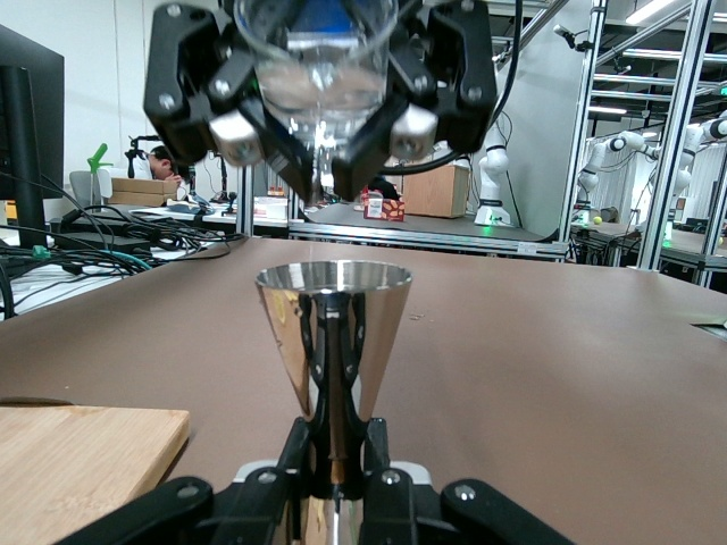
Is the metal jigger seen at (334, 329) at less than 0.2 m from the camera? Answer yes or no.
=> yes
distance from camera to pixel (315, 352) (m)?
=> 0.113
what is distance of pixel (676, 165) to the camera
Measure in m.
=> 1.203
How do pixel (494, 367) and pixel (520, 403) compare, which is closer to the camera?
=> pixel (520, 403)
distance from camera to pixel (75, 351) (m)?
=> 0.430
